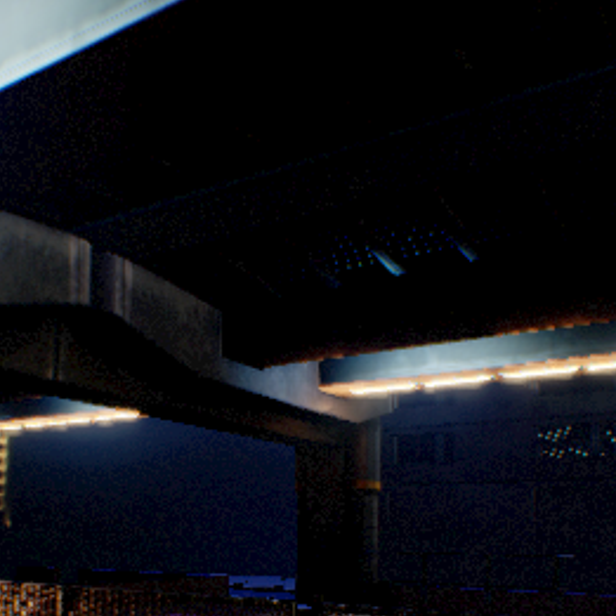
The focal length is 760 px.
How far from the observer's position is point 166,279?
19.4m

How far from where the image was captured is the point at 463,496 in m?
37.5

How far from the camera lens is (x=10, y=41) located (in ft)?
30.2

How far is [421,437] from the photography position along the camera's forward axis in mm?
40322

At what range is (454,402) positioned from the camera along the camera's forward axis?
3931 cm

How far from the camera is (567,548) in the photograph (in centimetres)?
3438

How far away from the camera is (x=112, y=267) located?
17.7 meters

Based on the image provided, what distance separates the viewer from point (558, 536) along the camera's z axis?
34755 millimetres

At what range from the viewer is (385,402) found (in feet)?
97.9
